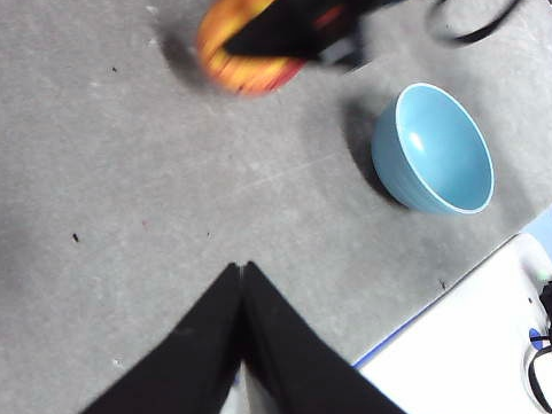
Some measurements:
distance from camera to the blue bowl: 51 centimetres
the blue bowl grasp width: 12 centimetres
